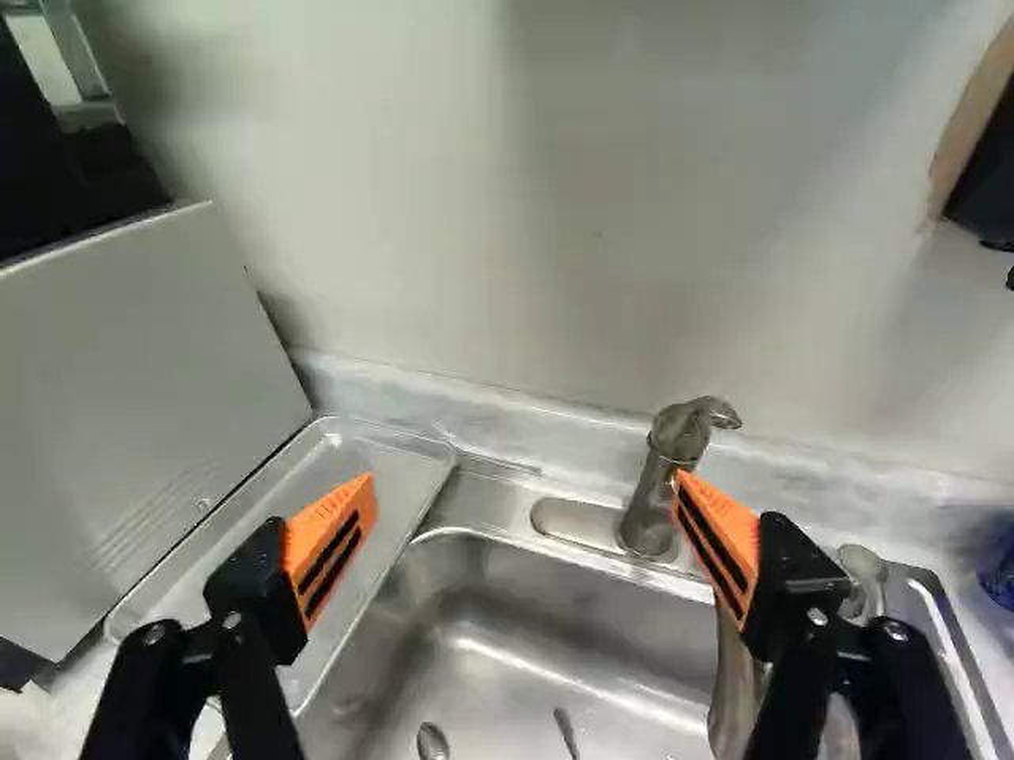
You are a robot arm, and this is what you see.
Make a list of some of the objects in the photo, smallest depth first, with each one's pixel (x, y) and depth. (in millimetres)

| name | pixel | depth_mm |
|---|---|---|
| metal faucet | [678, 436] | 319 |
| metal tray | [409, 471] | 524 |
| stainless steel sink | [499, 635] | 527 |

